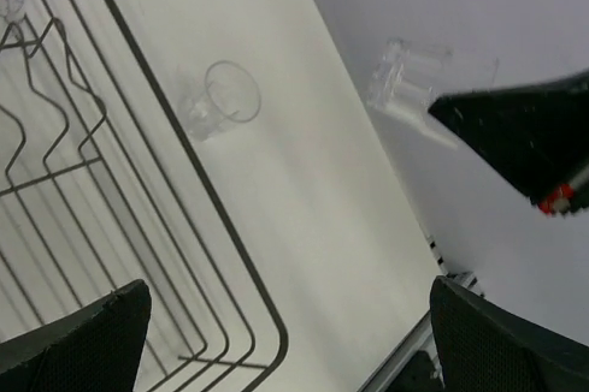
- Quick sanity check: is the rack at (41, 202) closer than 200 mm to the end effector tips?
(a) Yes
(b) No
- b
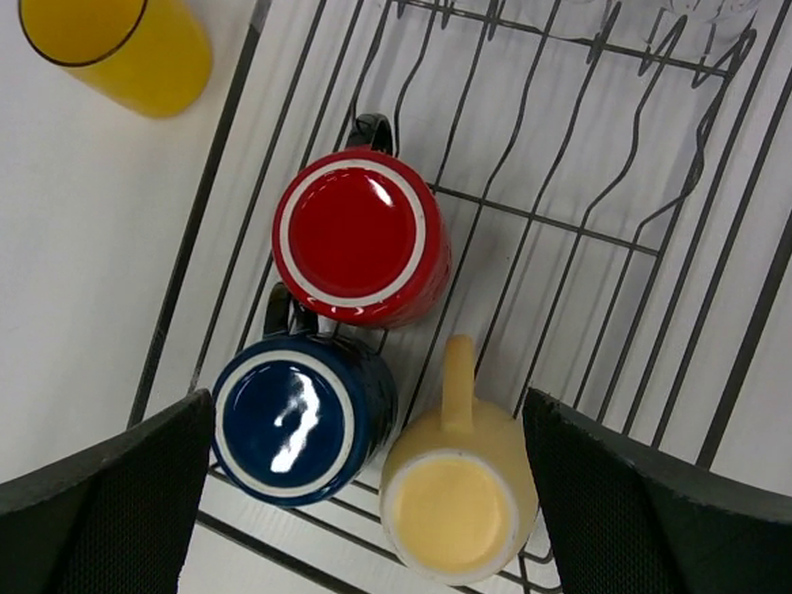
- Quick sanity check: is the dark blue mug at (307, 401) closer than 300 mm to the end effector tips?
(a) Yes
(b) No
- a
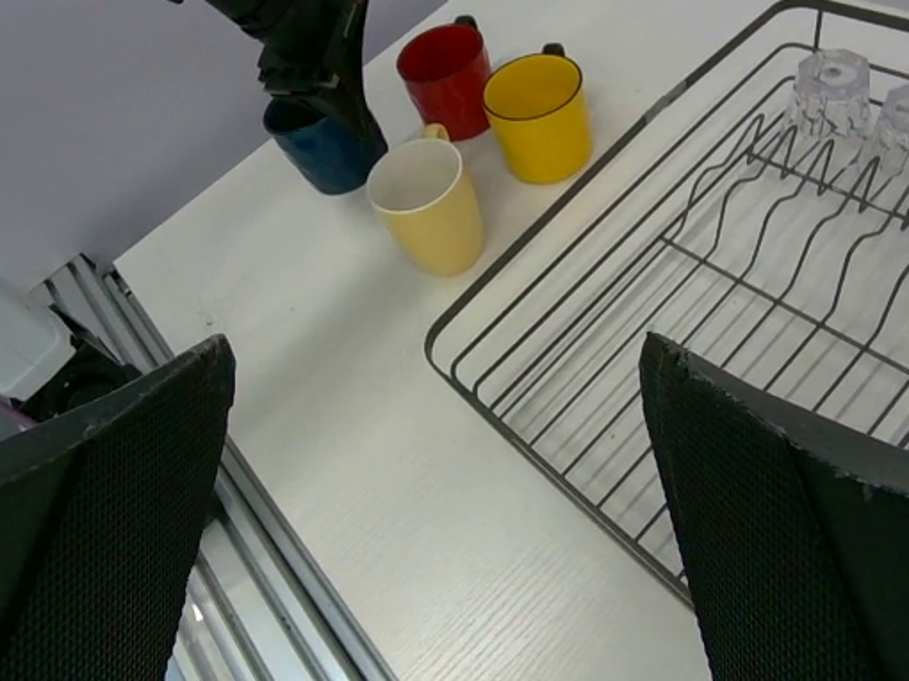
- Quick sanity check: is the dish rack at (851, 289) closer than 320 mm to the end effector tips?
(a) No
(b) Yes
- a
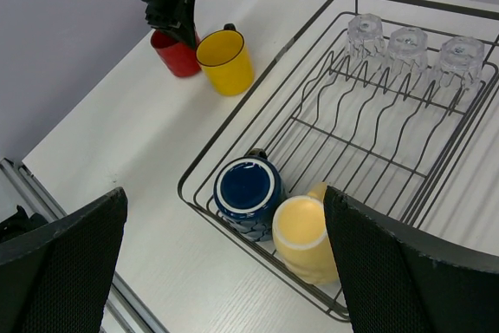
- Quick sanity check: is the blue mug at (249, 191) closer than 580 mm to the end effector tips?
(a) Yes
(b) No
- a
